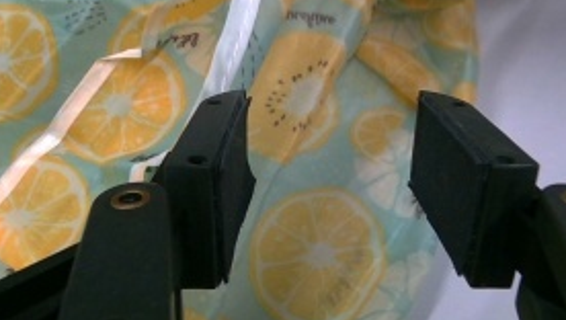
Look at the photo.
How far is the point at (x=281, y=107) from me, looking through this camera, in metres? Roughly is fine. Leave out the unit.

0.13

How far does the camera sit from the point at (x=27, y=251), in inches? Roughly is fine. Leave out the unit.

6

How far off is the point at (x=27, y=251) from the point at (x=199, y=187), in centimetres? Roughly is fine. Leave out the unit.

11

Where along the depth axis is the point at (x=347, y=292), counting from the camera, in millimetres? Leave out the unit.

162

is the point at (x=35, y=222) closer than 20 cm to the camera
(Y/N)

Y.

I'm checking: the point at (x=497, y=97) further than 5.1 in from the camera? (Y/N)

Y.

